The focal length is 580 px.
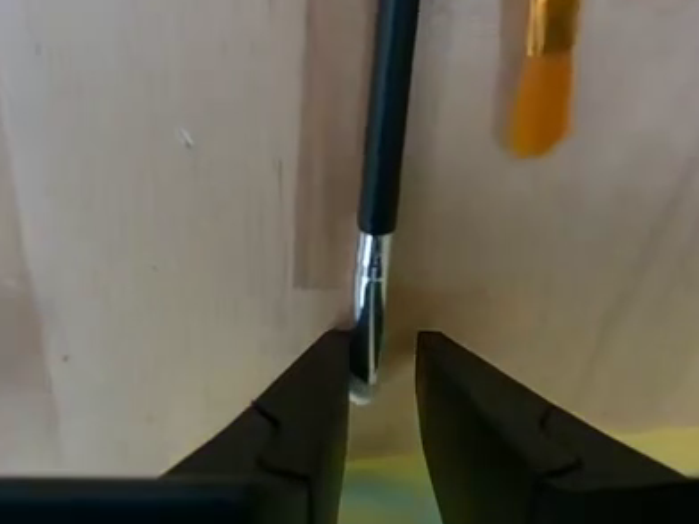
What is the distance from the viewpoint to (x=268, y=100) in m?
0.085

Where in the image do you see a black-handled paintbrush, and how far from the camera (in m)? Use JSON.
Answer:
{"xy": [386, 88], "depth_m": 0.083}

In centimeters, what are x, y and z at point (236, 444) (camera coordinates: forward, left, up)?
(6.4, 1.3, -2.0)

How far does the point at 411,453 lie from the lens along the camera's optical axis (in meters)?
0.122

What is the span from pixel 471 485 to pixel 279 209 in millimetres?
50

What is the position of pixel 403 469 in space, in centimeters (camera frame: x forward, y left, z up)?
(12.1, -1.1, -4.3)

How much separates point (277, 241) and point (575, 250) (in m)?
0.053

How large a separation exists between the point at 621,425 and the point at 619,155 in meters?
0.063

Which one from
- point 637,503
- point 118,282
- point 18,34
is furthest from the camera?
point 118,282

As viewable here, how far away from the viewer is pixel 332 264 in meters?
0.100

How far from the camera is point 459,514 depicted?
3.27 inches

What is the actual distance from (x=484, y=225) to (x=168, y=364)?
2.45 inches

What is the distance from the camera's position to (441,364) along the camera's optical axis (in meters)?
0.090

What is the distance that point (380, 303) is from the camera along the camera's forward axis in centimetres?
10.2

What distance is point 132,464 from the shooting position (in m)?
0.117

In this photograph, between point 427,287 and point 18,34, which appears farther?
point 427,287

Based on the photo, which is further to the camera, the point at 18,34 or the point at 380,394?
the point at 380,394

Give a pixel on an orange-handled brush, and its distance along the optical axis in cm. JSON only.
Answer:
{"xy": [548, 34], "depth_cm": 8.4}

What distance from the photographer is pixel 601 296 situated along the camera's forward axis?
110 mm
